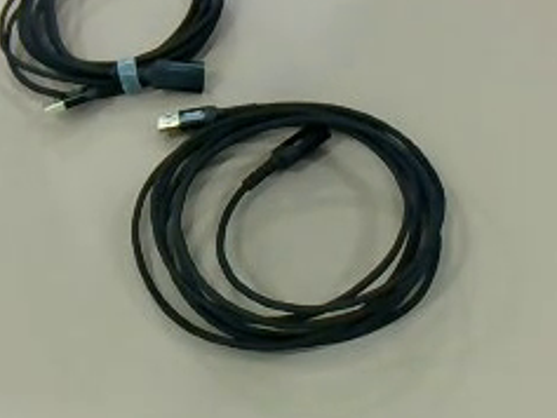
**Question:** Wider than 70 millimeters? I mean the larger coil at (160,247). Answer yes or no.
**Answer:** yes

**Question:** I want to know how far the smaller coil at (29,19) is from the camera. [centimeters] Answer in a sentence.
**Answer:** The camera sees the smaller coil at (29,19) at a depth of 51.1 centimeters.

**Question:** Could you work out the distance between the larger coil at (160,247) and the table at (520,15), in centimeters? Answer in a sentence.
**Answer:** The distance of the larger coil at (160,247) from the table at (520,15) is about 26.2 centimeters.

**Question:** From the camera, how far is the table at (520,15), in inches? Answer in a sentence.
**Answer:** From the lens, the table at (520,15) is about 20.2 inches away.

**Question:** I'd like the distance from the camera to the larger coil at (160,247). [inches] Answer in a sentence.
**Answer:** The camera sees the larger coil at (160,247) at a depth of 17.7 inches.

